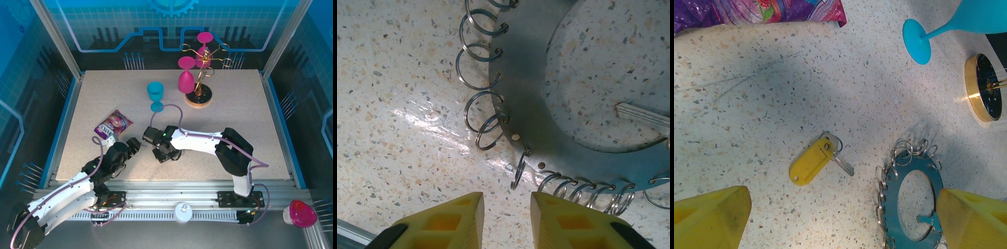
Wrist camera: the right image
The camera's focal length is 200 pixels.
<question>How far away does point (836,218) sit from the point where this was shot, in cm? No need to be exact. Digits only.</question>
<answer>18</answer>
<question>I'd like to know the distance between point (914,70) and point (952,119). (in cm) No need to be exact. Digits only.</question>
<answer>13</answer>
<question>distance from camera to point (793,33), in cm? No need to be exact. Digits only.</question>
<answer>19</answer>
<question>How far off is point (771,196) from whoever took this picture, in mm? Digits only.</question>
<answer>153</answer>
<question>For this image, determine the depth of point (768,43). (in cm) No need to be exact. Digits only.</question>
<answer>17</answer>
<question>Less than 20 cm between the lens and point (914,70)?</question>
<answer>no</answer>
